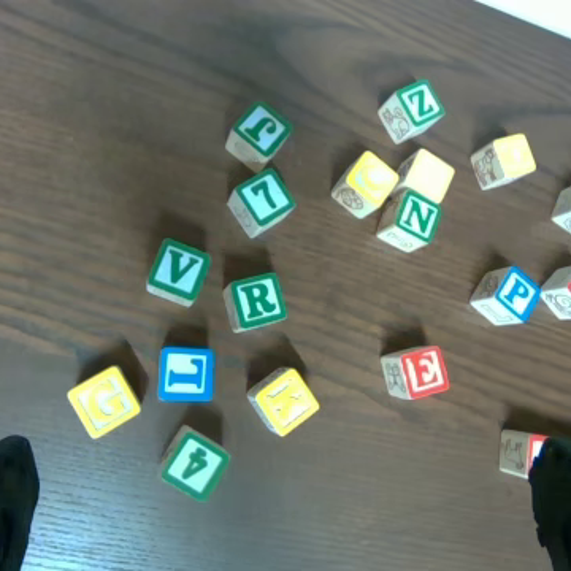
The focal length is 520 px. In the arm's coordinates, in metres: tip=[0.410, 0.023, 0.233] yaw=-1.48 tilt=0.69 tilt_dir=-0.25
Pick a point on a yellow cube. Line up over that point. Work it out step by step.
Yellow cube: at (105, 403)
Going straight down, the gripper lands at: (175, 406)
Offset right in the picture ≈ -0.041 m
Offset up in the picture ≈ 0.004 m
Picture right, in the arm's axes = (cos(yaw), sin(yaw)) = (cos(-1.48), sin(-1.48)) = (0.091, -0.996)
Picture up, in the arm's axes = (-sin(yaw), cos(yaw)) = (0.996, 0.091)
Move = offset right · picture right + offset up · picture up = -0.041 · (0.091, -0.996) + 0.004 · (0.996, 0.091) = (0.000, 0.041) m
Goal = tip + move = (0.410, 0.023) + (0.000, 0.041) = (0.410, 0.064) m
Distance to move = √(0.000² + 0.041²) = 0.041 m
Lined up before moving (within 0.02 m)? 0.041 ≥ 0.02, so no
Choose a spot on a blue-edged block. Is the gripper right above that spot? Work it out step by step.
Blue-edged block: at (186, 362)
Going straight down, the gripper lands at: (175, 406)
Offset right in the picture ≈ 0.002 m
Offset up in the picture ≈ 0.027 m
Picture right, in the arm's axes = (cos(yaw), sin(yaw)) = (cos(-1.48), sin(-1.48)) = (0.091, -0.996)
Picture up, in the arm's axes = (-sin(yaw), cos(yaw)) = (0.996, 0.091)
Move = offset right · picture right + offset up · picture up = 0.002 · (0.091, -0.996) + 0.027 · (0.996, 0.091) = (0.027, 0.000) m
Goal = tip + move = (0.410, 0.023) + (0.027, 0.000) = (0.437, 0.023) m
Distance to move = √(0.027² + 0.000²) = 0.027 m
Lined up (within 0.02 m)? 0.027 ≥ 0.02, so no
